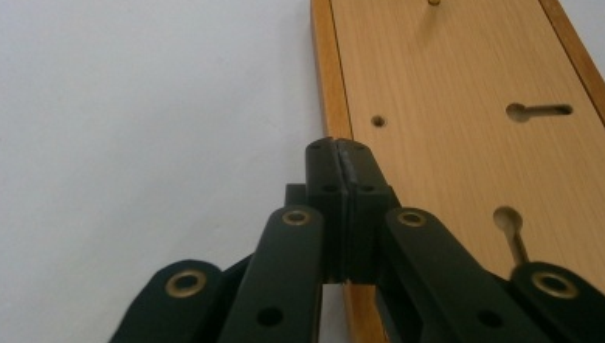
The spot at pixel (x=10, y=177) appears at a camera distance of 14.7cm.
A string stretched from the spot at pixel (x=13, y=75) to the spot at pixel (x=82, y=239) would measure 10.0cm.
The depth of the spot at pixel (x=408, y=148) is 12.5cm.
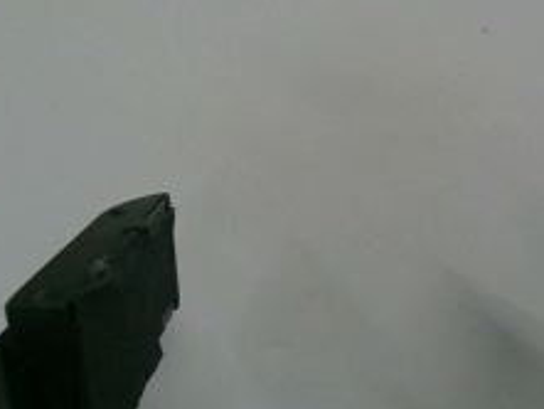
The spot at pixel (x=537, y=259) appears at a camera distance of 12.5cm.
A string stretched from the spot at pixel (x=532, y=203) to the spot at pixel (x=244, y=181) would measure 7.6cm.
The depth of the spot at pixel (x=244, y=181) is 14.4cm.
